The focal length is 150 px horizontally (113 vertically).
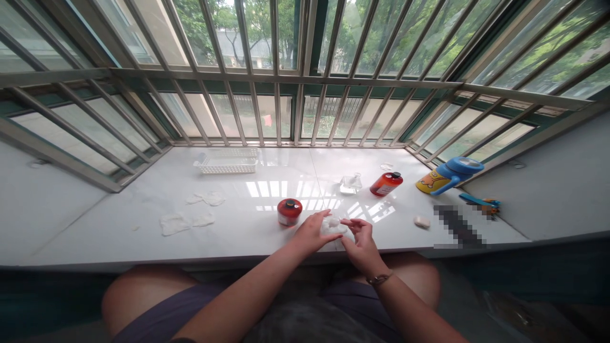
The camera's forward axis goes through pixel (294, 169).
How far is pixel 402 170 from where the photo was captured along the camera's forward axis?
856 mm

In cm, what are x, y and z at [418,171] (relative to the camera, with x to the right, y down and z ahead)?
(67.1, 1.7, 79.8)

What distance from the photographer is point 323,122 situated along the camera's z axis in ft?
13.403

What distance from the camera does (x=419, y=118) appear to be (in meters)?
0.807

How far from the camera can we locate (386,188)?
552 millimetres

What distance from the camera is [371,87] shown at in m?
0.619

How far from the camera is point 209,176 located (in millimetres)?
674

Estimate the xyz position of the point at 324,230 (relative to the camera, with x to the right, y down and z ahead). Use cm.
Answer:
(9.2, 25.7, 47.0)

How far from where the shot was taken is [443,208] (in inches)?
20.68

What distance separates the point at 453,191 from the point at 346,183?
0.505 m

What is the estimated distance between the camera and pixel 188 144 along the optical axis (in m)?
0.838

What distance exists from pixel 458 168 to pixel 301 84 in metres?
0.713

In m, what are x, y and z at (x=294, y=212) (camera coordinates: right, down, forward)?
(-0.003, 0.162, 0.423)

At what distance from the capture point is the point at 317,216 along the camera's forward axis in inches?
16.48
